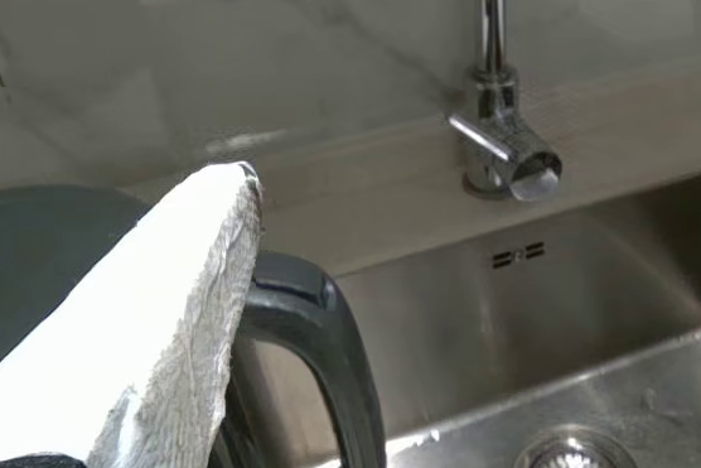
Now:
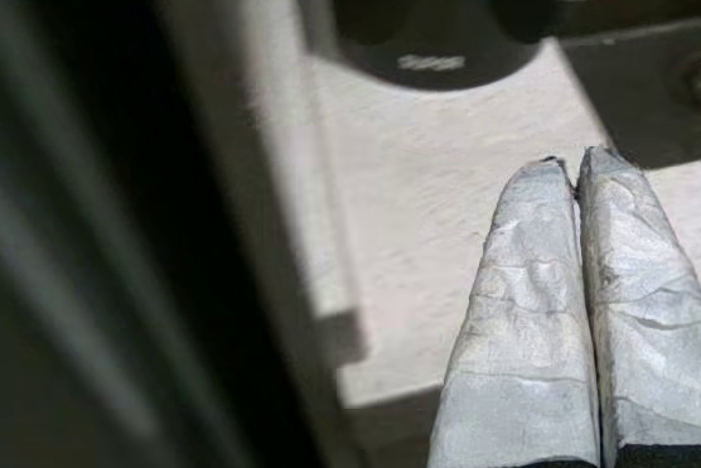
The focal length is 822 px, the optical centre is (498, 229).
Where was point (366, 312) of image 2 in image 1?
out of view
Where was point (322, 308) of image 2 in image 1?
out of view
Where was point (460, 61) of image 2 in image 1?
out of view
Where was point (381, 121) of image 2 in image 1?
out of view
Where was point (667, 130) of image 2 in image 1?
out of view
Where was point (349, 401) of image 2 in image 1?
out of view
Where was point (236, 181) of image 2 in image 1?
out of view
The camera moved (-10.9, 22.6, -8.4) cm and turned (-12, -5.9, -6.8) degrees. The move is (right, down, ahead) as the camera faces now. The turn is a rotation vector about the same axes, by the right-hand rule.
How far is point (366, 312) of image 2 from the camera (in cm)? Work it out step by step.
Match in image 1: out of view, so can't triangulate
Depth by eye ≈ 38.7 cm
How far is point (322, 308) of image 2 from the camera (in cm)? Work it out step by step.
Match in image 1: out of view, so can't triangulate
Depth by eye ≈ 33.2 cm
